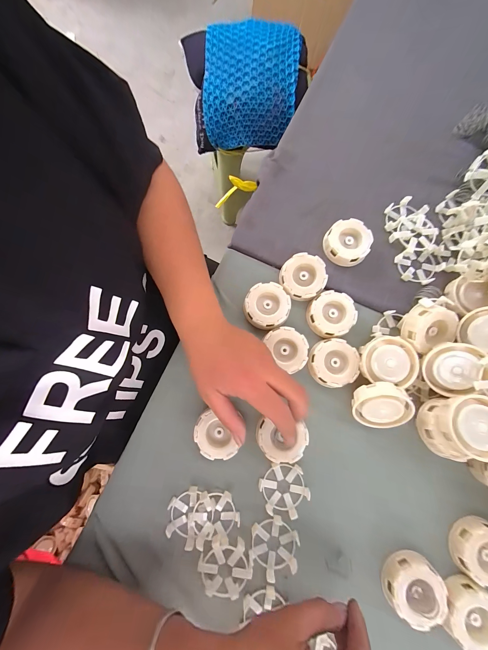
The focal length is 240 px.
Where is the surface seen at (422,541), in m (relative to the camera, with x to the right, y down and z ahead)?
(0.209, 0.253, 0.283)

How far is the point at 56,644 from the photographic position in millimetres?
215

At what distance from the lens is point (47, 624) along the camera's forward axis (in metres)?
0.223

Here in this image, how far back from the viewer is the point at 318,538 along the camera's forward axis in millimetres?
289

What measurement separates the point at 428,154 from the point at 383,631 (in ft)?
2.351

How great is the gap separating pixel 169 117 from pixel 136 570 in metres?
1.538

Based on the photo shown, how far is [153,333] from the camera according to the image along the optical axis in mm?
330

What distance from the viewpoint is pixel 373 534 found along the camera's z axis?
0.289m

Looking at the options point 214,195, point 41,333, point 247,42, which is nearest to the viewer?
point 41,333

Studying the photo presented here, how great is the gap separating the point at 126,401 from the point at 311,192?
1.320ft

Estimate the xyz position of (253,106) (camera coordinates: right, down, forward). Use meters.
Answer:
(0.024, -0.566, 0.627)

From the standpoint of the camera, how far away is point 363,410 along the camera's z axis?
11.69 inches

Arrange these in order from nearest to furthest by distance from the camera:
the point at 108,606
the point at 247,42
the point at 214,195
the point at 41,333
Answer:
the point at 41,333, the point at 108,606, the point at 247,42, the point at 214,195

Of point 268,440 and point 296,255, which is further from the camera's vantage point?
point 296,255

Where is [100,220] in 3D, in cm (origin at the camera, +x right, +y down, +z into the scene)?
(-12.4, -9.0, 21.0)

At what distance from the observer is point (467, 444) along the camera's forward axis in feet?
0.815

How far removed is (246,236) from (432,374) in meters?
0.295

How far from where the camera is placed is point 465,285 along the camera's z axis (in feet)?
1.021

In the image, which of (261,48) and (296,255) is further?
(261,48)

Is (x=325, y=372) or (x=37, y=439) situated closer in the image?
(x=37, y=439)

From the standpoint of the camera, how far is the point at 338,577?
26.9 centimetres

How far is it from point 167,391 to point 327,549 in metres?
0.269

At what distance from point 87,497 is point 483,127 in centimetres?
129.3
